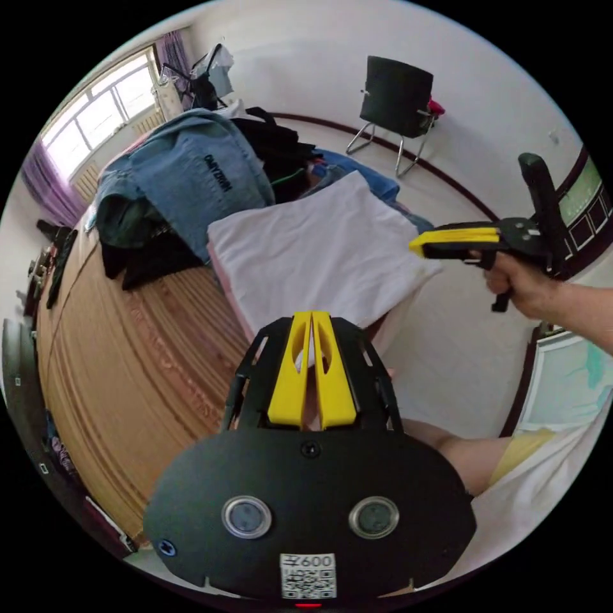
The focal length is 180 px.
[request] Do you think pixel (191, 294) or pixel (253, 261) is closer to the camera?
[reply] pixel (253, 261)
[request] Distance between pixel (159, 287) and pixel (316, 292) please
[cm]
[reply] about 40cm
[request] If I'm looking through this camera, how far away is pixel (159, 287) in cm?
[reply] about 35cm
[request] I want the one farther from the camera, pixel (400, 251) or pixel (370, 314).
[reply] pixel (400, 251)
[request] Could you work out the distance between pixel (387, 272) and pixel (191, 294) in cm?
[reply] about 42cm
